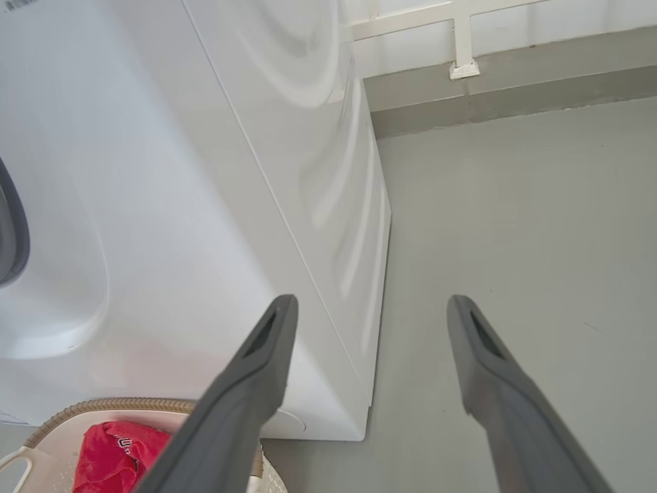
From where the picture was taken, pixel column 357, row 219 is about 499 mm away.
Of the two, pixel column 475, row 91 and pixel column 323, row 28, the farther is pixel column 475, row 91.
The camera depth at pixel column 621, row 180 is 668 mm.
The straight-line distance between pixel column 532, row 91 and pixel column 621, row 180 is 357 mm.
